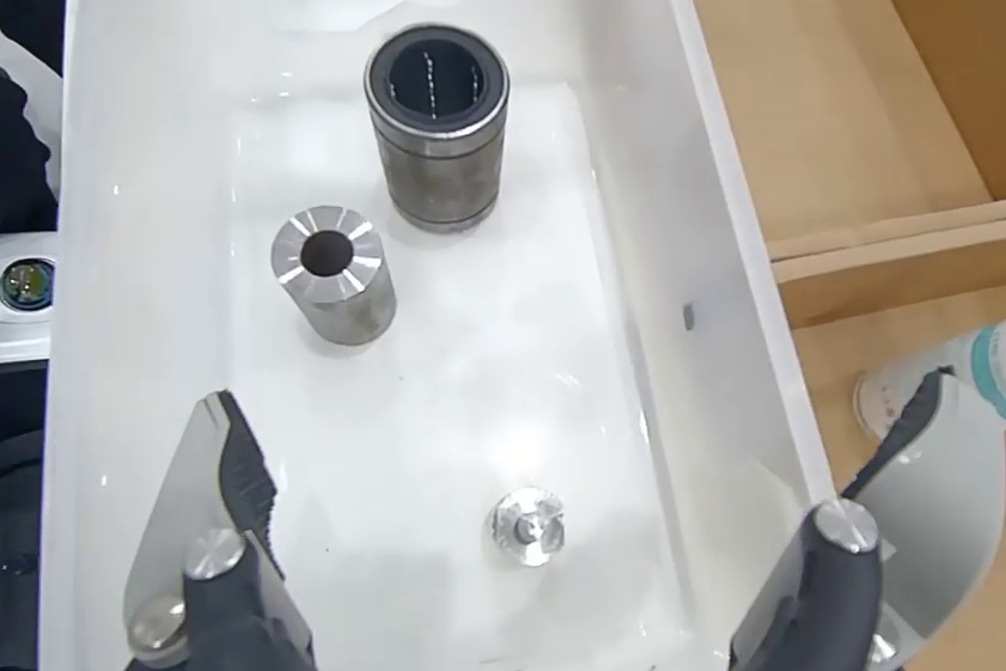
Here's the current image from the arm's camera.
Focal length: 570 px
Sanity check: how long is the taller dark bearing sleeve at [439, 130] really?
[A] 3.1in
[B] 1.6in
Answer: A
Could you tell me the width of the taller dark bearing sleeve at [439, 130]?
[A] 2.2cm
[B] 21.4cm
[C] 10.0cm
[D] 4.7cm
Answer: D
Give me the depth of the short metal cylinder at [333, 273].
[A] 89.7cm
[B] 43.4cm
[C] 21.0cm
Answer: C
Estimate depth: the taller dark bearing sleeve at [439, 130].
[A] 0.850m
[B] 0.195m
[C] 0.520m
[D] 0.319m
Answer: B
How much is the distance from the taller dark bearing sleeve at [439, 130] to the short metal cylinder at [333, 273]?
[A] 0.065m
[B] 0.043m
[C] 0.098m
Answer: A
